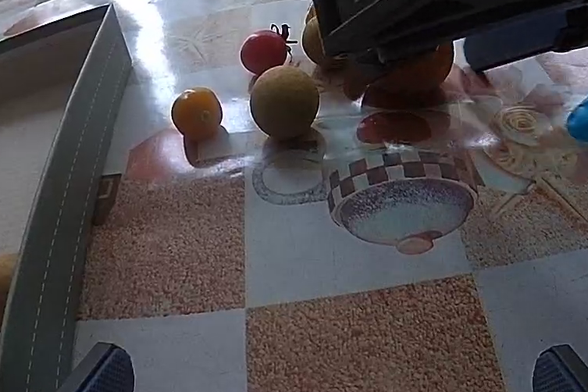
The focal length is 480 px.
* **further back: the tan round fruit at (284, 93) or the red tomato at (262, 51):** the red tomato
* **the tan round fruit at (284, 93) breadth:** 1 inch
